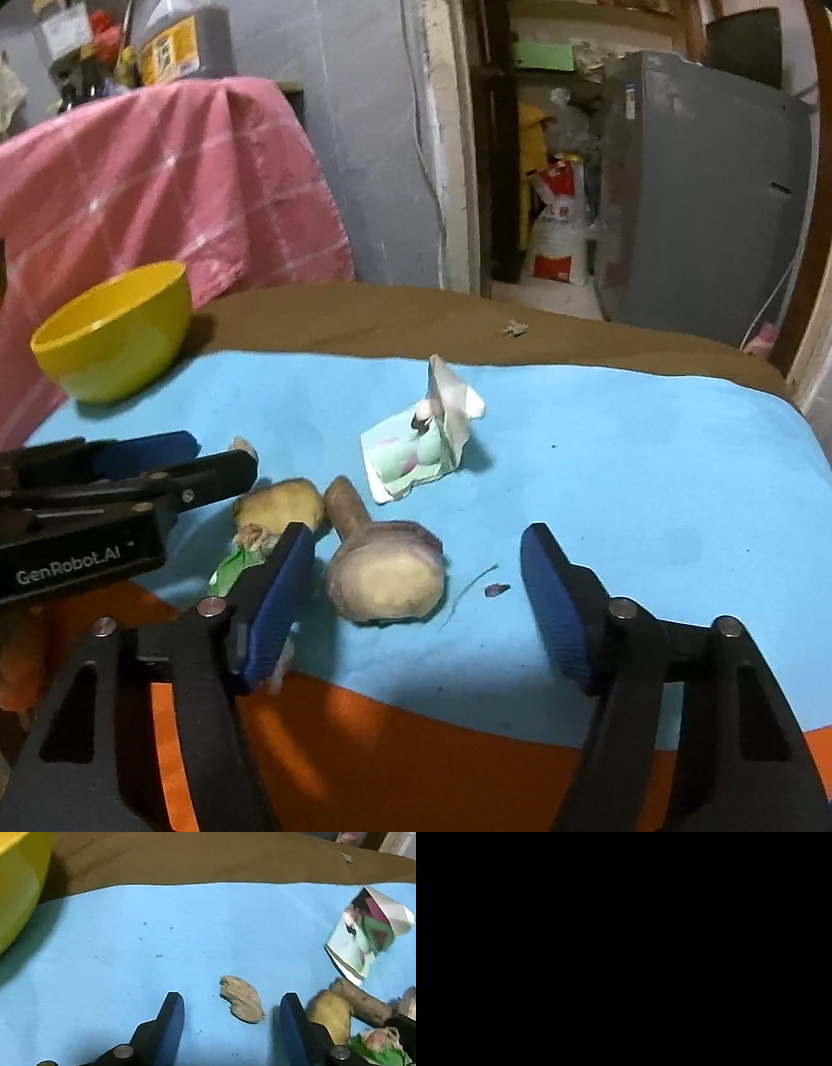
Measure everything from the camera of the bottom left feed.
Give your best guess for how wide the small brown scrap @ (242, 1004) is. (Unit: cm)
1.5 cm
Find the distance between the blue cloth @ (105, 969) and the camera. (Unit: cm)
12.0 cm
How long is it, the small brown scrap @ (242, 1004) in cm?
2.7 cm
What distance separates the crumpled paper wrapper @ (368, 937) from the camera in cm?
16.4 cm
